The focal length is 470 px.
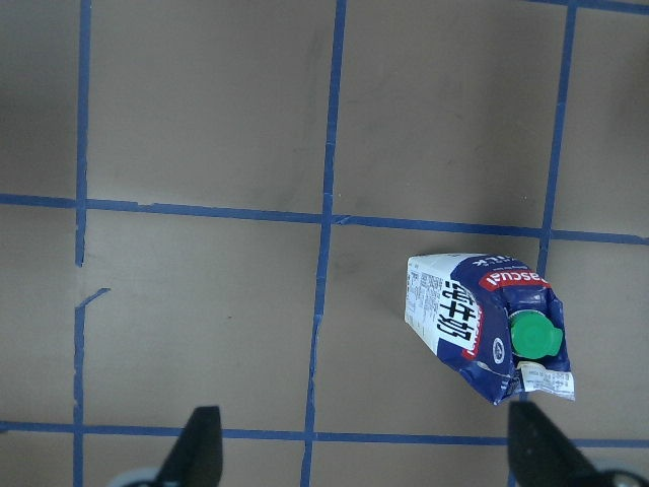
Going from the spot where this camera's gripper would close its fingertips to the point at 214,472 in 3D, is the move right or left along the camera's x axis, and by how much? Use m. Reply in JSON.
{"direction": "left", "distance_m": 0.044}

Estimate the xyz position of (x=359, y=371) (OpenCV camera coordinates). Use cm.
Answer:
(3.6, 14.0, 51.5)

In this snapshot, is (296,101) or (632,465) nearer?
(296,101)

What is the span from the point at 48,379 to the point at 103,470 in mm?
115

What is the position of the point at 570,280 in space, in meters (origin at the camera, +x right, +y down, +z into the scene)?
(0.269, 0.041, 0.519)

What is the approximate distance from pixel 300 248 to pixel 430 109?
0.196 meters

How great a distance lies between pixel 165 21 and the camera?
45.6 centimetres

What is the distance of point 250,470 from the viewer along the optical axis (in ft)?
1.703

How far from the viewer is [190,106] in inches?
18.41

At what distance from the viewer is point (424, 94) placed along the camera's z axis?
483mm

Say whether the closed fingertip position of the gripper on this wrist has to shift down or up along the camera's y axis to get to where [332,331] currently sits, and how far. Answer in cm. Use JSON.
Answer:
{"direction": "down", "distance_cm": 3.7}

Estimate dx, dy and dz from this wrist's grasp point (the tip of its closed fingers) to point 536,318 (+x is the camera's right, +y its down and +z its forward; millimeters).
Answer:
(131, -7, 160)

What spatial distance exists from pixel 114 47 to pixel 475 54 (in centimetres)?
35.8

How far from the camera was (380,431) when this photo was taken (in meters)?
0.525

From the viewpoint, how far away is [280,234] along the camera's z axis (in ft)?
1.607

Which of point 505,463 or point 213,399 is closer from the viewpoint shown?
point 213,399

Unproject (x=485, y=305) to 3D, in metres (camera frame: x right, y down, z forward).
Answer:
(0.116, 0.046, 0.345)

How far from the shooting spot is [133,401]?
500 mm

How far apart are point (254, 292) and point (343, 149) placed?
6.90 inches

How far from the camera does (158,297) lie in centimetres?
48.9

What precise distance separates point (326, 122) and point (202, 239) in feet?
0.572

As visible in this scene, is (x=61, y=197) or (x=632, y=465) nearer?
(x=61, y=197)

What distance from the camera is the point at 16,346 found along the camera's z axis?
0.484 metres

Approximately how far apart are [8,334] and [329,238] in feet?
1.128

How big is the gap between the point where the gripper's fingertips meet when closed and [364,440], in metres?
0.400
